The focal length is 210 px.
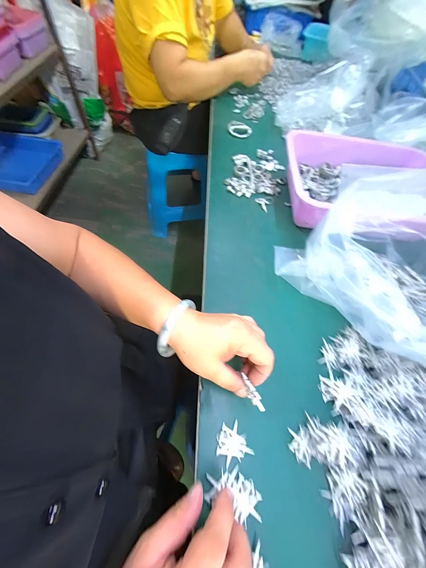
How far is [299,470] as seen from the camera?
236mm

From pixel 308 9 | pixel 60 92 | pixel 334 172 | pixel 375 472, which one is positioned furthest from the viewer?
pixel 60 92

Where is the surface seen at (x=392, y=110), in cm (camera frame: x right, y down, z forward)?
(41.3, -40.3, 48.8)

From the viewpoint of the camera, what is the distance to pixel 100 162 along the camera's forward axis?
4.821 feet

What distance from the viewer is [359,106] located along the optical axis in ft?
1.869

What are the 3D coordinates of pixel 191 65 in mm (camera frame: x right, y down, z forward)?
(-59, -587, 546)

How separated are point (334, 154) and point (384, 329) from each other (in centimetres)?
37.0

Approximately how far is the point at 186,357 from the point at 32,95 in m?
1.781

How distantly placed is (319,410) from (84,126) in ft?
5.947

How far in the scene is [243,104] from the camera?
60.5 cm

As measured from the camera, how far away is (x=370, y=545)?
0.200 m

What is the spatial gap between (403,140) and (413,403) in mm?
492

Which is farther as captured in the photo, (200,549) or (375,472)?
(375,472)

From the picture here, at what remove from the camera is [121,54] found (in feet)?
2.045

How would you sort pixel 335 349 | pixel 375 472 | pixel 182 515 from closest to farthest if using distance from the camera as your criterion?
1. pixel 182 515
2. pixel 375 472
3. pixel 335 349

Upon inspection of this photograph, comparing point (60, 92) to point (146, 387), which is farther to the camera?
point (60, 92)

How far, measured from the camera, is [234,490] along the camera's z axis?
0.221 meters

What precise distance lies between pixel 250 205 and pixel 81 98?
1459 mm

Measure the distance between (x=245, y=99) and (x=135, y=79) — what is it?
37.9cm

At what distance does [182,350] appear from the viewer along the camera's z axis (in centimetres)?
21.5

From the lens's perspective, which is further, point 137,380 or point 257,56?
point 257,56

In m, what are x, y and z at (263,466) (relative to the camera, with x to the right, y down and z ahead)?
(0.053, 0.192, 0.235)

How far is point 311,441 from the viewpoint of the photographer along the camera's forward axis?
0.818ft
